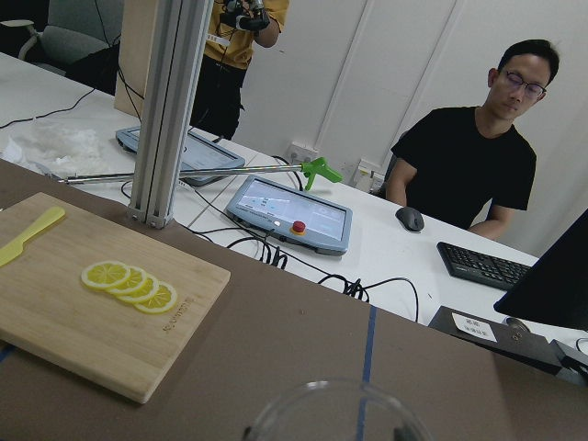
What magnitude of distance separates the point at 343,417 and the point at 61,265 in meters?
0.429

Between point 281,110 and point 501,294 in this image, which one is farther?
point 281,110

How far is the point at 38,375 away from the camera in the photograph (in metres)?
0.440

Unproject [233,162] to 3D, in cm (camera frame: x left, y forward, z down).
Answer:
(17.0, 117.7, -15.8)

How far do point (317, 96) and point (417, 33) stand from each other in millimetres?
622

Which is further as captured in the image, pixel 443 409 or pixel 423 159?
pixel 423 159

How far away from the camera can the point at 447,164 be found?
1.583 m

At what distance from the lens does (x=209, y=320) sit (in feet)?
1.887

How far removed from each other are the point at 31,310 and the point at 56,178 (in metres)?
0.484

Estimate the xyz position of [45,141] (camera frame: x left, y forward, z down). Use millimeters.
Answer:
(580, 986, -179)

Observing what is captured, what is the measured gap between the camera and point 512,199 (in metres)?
1.580

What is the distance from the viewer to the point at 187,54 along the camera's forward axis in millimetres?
560

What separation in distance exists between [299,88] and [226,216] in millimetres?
1673

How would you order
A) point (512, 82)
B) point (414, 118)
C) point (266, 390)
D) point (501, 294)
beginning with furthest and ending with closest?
point (414, 118) → point (512, 82) → point (501, 294) → point (266, 390)

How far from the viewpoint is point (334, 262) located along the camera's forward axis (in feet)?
3.180

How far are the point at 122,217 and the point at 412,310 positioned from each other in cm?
60.2

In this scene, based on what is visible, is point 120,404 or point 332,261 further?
point 332,261

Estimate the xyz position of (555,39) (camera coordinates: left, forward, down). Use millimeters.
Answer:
(-1301, 2113, -900)

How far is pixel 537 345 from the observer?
0.818 meters

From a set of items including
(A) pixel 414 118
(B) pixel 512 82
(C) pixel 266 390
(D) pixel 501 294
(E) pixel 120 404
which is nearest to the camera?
(E) pixel 120 404

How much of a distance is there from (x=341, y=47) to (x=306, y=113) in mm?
416

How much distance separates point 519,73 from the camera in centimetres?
137.6

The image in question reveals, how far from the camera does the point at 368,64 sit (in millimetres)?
2332
